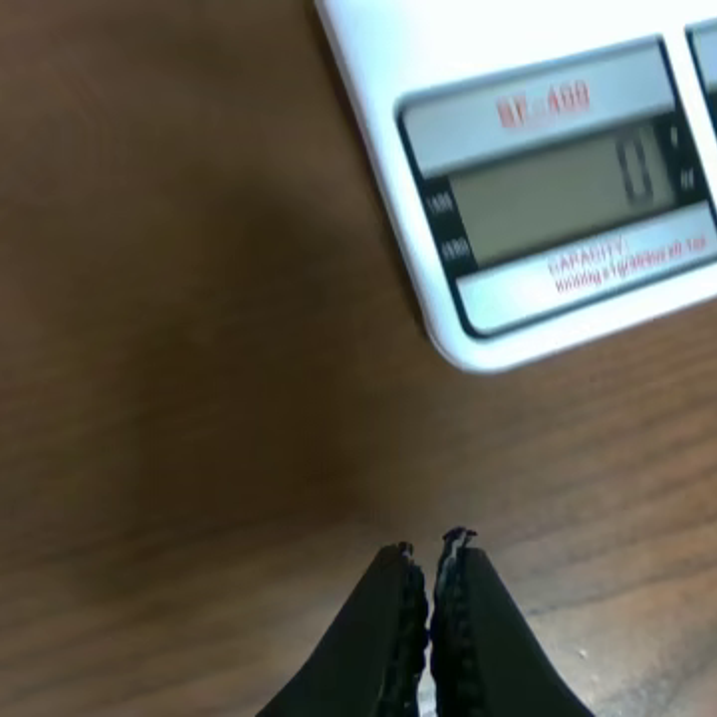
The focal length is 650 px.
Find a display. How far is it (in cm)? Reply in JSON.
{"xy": [546, 198], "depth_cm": 14.6}
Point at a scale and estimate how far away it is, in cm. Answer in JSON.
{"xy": [640, 150], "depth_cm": 15.0}
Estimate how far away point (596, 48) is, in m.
0.149
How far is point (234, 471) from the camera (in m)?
0.145
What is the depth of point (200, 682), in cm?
13.8
